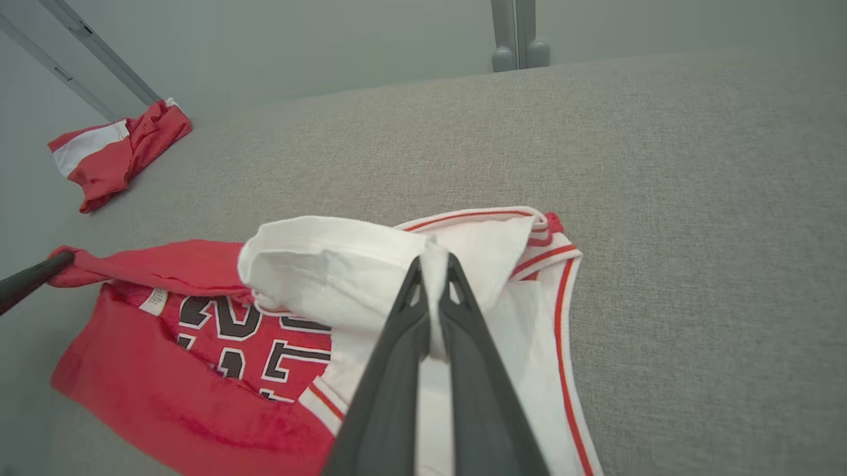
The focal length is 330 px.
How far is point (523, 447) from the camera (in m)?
0.052
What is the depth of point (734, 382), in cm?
14.9
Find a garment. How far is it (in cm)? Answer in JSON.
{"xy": [104, 153], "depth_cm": 44.9}
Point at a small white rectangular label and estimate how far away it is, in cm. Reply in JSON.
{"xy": [154, 305], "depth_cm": 28.4}
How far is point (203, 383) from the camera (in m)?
0.220
